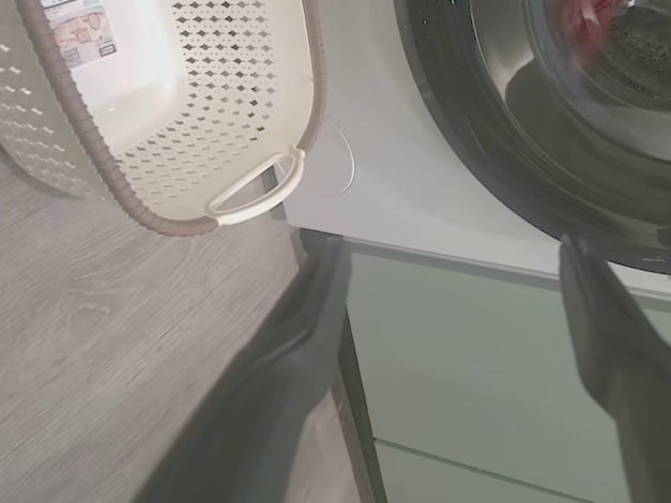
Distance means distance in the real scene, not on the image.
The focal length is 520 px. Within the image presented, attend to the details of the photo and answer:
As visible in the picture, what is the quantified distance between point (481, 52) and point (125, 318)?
434 mm

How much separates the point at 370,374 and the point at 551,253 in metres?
0.418

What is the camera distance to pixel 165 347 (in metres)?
0.645

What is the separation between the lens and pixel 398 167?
585 millimetres

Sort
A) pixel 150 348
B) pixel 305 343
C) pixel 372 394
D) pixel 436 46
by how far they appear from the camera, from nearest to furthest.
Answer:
pixel 305 343 → pixel 436 46 → pixel 150 348 → pixel 372 394

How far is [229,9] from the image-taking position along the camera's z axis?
52.3 cm

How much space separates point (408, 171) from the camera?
582 millimetres

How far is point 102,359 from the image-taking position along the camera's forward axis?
578 mm

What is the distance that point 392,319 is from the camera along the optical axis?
76.0 cm

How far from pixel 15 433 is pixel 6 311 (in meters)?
0.109

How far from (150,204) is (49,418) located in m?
0.235

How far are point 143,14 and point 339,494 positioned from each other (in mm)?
928

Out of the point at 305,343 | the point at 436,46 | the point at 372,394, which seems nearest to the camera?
the point at 305,343

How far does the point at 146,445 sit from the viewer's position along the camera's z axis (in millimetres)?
646

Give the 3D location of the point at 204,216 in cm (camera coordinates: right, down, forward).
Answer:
(-9.5, -2.8, 43.5)

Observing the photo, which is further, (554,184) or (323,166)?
(323,166)

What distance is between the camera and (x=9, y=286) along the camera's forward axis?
0.492 m

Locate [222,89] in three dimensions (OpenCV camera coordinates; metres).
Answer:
(-0.110, -0.164, 0.564)

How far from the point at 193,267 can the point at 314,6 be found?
1.069ft

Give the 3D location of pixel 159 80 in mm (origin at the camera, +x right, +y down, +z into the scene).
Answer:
(-168, -169, 564)

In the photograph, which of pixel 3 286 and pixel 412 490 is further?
pixel 412 490

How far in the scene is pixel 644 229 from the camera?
434 millimetres
